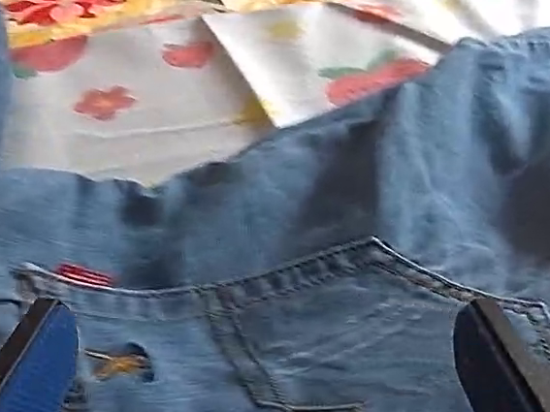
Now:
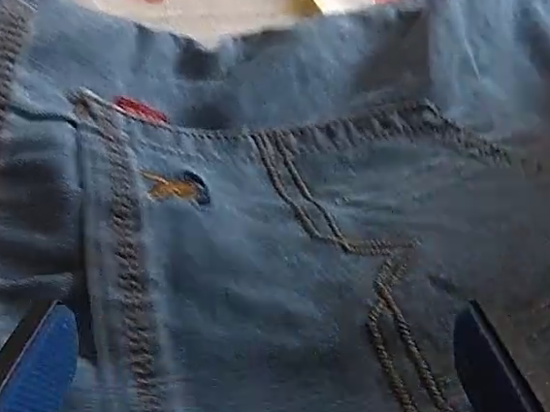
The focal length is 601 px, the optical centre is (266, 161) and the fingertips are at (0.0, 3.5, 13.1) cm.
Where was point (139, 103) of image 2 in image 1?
[82, 267]
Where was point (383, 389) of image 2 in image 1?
out of view
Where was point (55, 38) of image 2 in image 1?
out of view
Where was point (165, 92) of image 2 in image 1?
[109, 246]
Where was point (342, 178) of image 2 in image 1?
[288, 332]
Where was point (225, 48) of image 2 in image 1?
[169, 191]
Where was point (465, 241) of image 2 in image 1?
[406, 402]
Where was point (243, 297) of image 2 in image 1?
out of view
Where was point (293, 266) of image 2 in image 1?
out of view
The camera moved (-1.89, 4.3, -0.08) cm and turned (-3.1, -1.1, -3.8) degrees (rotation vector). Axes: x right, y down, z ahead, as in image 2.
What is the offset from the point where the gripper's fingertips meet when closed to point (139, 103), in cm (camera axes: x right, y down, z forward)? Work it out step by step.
Same point in image 1: (82, 267)
Lens distortion: small
Without the rotation = (82, 267) rotated by (3.1, 1.1, 3.8) degrees = (90, 221)
Parallax in y = 221 - 103 = 118 px
Pixels from centre = 221 - 161 = 60 px
Depth = (focal length * move down - pixels from centre * move ahead) / parallax = (601 * 4.3 - 60 * (-0.08)) / 118 = (2584.3 - (-4.8)) / 118 = 2589.1 / 118 = 21.9 cm
Right of the camera = (x - centre x) * depth / focal length = (139 - 266) * 21.9 / 601 = -4.6 cm
Down from the camera = (y - centre y) * depth / focal length = (103 - 161) * 21.9 / 601 = -2.1 cm
From the fingertips = (right, down, depth) - fingertips = (-4.6, -2.1, 21.9) - (0.0, 3.5, 13.1) = (-4.6, -5.6, 8.8) cm
Between the fingers? no
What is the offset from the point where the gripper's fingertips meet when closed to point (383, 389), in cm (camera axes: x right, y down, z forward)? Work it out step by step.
Same point in image 1: out of view, so can't triangulate
Depth ≈ 13.8 cm
Right of the camera ≈ 2.9 cm
Down from the camera ≈ 5.6 cm
From the fingertips = (right, down, depth) - fingertips = (2.9, 5.6, 13.8) - (0.0, 3.5, 13.1) = (2.9, 2.1, 0.7) cm
Between the fingers? no
